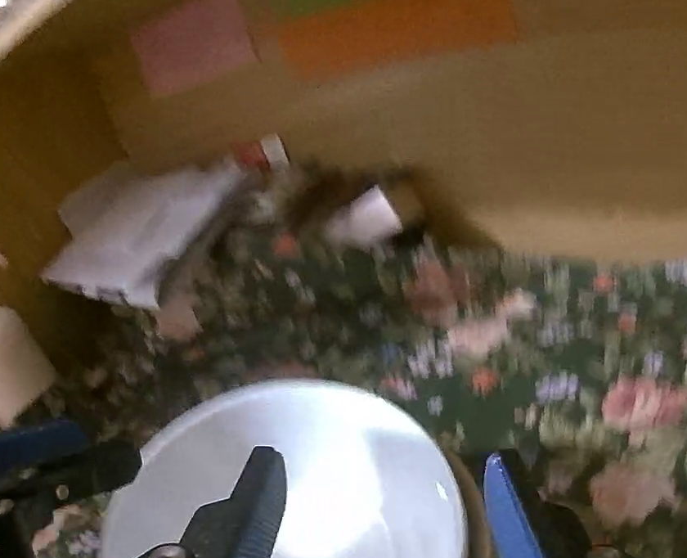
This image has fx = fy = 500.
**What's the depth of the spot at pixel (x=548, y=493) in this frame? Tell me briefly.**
24.3 cm, roughly.

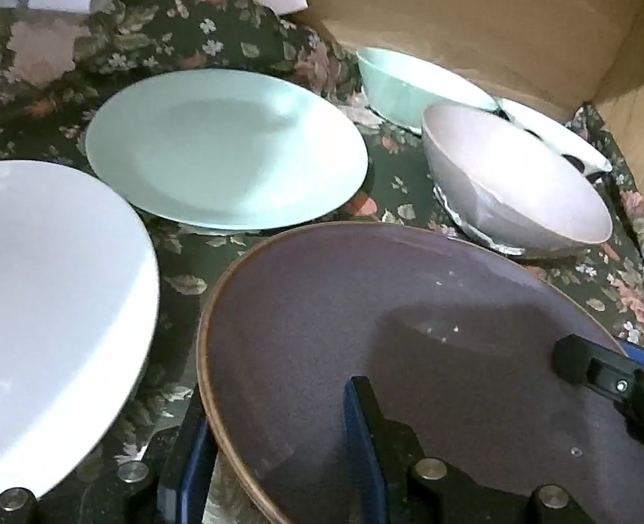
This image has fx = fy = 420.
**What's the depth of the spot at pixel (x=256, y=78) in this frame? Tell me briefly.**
31.5 cm, roughly.

